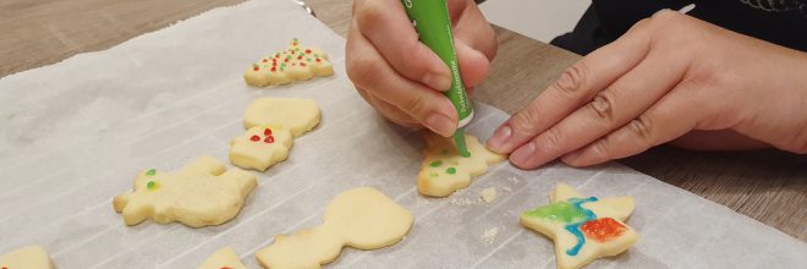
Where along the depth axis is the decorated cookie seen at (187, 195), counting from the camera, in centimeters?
54.2 cm
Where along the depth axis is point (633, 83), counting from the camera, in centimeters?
52.9 cm
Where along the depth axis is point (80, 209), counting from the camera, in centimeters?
54.4 cm
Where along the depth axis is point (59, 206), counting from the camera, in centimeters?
54.7 cm
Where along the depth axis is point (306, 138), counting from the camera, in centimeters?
60.3 cm
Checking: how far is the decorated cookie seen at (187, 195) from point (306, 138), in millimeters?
91 mm
